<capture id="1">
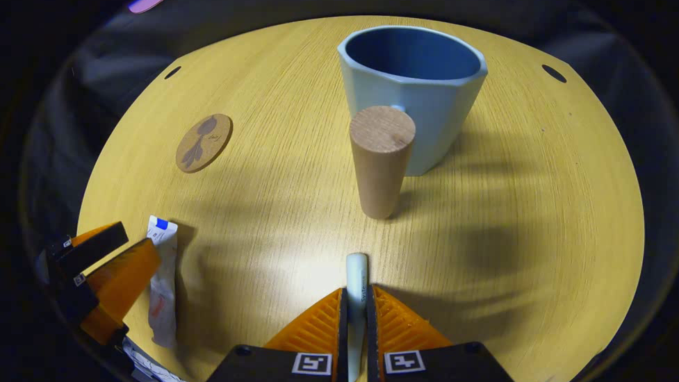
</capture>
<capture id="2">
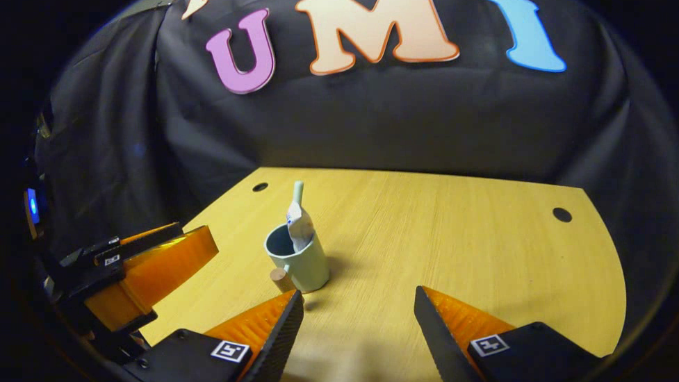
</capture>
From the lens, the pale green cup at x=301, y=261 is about 29.3 centimeters away.
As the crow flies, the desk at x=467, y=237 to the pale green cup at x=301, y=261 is 29.9 centimeters.
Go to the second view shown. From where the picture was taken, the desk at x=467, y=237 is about 36.1 centimeters away.
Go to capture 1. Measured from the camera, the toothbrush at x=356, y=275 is 13.3 centimeters away.
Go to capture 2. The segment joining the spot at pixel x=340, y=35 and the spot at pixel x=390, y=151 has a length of 38.6 centimeters.
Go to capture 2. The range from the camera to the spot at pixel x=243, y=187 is 77.2 centimeters.
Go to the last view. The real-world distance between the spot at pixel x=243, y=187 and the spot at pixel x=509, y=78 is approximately 90.0 centimeters.
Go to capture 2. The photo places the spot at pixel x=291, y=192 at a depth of 65.9 centimeters.
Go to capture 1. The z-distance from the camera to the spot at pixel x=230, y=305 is 14.4 centimeters.
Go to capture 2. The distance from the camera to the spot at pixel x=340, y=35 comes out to 42.4 centimeters.
